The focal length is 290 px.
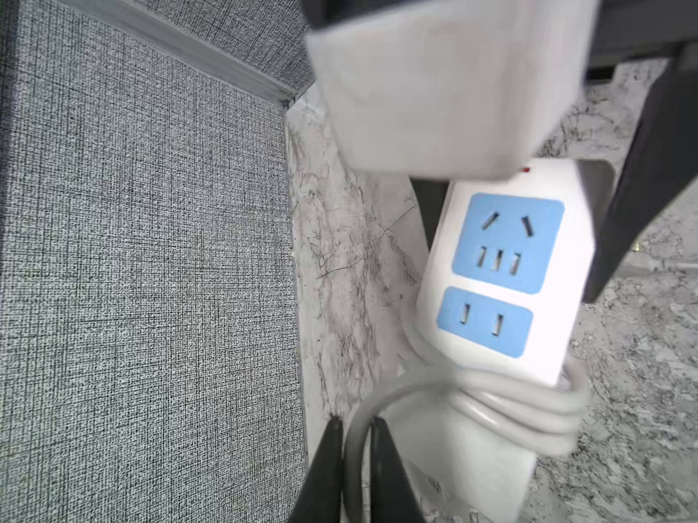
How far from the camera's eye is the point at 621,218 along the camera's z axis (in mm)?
91

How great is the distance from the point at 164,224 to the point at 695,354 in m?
0.68

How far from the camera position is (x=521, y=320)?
0.10 metres

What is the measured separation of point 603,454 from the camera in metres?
0.26

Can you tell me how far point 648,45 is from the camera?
7.3cm

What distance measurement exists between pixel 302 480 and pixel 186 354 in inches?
12.78

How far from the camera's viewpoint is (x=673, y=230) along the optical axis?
0.24 m

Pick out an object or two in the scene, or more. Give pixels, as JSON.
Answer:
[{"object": "cord", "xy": [391, 389]}]

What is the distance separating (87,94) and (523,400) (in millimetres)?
674

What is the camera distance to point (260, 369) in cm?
58.6

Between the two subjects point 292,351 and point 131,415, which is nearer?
point 131,415

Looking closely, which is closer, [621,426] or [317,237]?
[621,426]

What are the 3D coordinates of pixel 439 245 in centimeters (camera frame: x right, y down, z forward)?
(3.9, -0.6, 12.6)

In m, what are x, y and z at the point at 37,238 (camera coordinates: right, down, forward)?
(-0.435, -0.030, 0.412)

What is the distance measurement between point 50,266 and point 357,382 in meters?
0.48

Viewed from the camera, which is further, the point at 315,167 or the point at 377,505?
the point at 315,167

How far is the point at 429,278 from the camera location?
12.5cm

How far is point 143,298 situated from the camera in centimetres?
48.1
